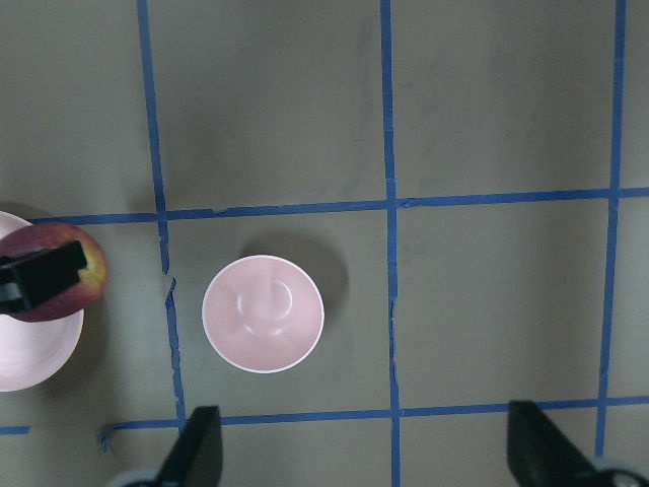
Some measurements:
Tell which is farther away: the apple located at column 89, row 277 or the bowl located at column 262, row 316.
bowl

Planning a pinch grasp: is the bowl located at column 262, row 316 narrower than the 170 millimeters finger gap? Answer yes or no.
yes

